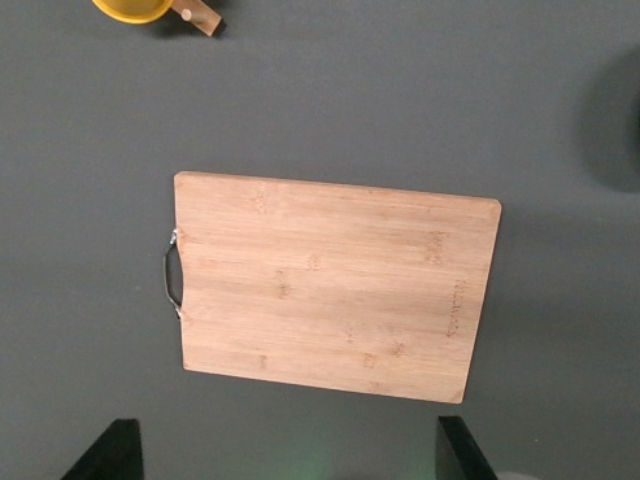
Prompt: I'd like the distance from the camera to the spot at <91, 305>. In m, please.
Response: 0.597 m

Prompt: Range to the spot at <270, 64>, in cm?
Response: 48.7 cm

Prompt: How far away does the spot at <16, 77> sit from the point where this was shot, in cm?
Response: 52.1 cm

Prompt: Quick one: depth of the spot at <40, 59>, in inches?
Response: 20.2 in

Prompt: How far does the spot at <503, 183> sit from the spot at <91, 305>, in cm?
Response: 48.3 cm

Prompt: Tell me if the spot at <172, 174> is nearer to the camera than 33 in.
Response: yes

